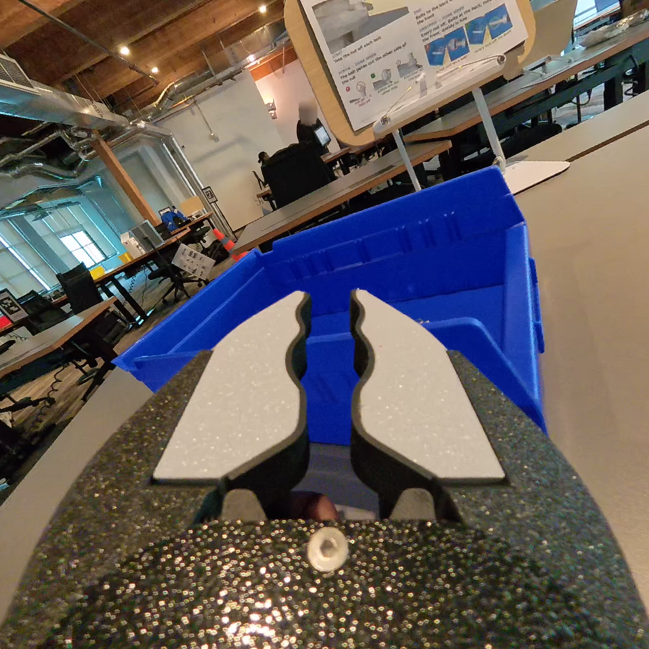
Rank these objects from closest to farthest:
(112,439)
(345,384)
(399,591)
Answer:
(399,591)
(112,439)
(345,384)

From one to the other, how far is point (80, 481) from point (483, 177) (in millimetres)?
306

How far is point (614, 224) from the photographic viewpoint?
1.002 feet

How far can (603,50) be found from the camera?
151.5cm

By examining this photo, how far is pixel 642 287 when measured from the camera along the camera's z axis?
0.229m

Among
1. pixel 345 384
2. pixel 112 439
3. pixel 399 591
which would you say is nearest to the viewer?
pixel 399 591

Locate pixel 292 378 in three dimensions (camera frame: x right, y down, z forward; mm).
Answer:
(-8, 14, 87)

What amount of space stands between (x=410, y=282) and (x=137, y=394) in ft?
1.323

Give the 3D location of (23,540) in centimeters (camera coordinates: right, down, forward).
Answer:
(-27.2, 19.5, 30.7)

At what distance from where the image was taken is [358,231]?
1.121 ft

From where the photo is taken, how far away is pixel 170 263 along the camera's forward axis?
4.325 meters

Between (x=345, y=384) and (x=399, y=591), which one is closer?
(x=399, y=591)

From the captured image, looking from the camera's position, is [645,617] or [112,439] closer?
[645,617]

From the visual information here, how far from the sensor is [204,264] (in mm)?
4211

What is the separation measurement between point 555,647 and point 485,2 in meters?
0.703

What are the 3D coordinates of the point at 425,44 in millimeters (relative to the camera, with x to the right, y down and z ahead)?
(150, -419, 493)

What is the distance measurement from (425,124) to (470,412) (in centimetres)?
266.4

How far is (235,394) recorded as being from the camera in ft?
0.269

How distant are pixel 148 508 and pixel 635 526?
0.178 metres

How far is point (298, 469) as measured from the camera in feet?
0.242

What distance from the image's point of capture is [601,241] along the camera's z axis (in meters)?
0.293

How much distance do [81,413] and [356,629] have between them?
0.592 meters
